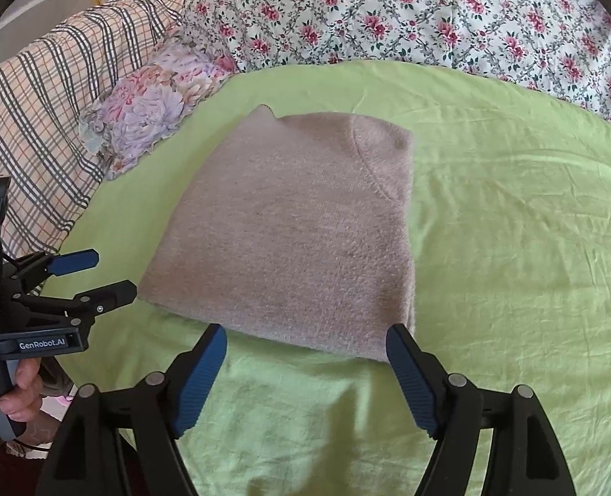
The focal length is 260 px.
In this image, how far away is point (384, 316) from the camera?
0.16 metres

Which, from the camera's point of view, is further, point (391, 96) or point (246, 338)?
point (391, 96)

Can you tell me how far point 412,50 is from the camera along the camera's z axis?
1.202 ft

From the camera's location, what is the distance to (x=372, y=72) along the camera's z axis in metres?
0.41

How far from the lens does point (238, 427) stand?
0.494 feet

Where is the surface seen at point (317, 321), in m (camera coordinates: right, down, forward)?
(0.008, 0.047, 0.164)

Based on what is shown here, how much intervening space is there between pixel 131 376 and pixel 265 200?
0.639ft

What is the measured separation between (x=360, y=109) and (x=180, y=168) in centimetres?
31.2

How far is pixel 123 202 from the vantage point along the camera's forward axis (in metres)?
0.38

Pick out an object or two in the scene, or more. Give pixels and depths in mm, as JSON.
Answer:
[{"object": "taupe garment", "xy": [291, 230], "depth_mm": 199}, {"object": "green sheet", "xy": [498, 234], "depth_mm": 195}]

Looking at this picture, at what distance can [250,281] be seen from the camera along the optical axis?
18.6 cm

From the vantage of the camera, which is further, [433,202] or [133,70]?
[133,70]

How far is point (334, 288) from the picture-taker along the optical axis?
17.5 cm

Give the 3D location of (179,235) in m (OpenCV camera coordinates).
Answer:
(-0.109, -0.012, 0.206)

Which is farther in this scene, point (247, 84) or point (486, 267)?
point (247, 84)

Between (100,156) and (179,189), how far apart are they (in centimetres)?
35.4

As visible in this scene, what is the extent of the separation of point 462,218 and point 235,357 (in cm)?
23.9

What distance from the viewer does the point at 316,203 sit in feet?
0.68
